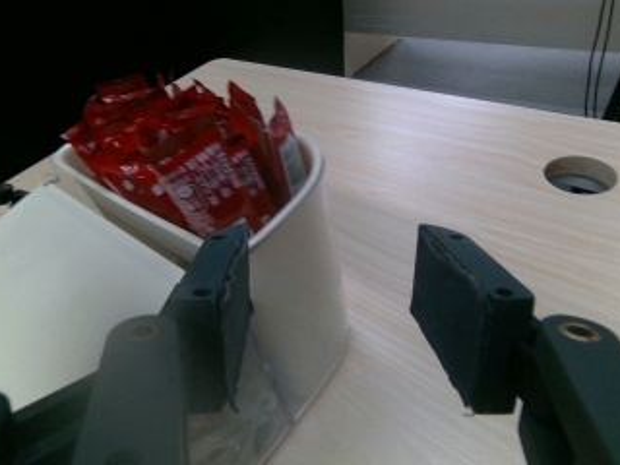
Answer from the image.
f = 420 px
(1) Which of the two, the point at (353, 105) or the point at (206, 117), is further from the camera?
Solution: The point at (353, 105).
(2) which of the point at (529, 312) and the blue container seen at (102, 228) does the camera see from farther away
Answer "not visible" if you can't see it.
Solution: not visible
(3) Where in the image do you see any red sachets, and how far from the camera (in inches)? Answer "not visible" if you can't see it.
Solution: (186, 165), 6.1 inches
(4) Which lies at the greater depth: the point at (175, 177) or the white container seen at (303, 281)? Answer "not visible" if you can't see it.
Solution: The white container seen at (303, 281).
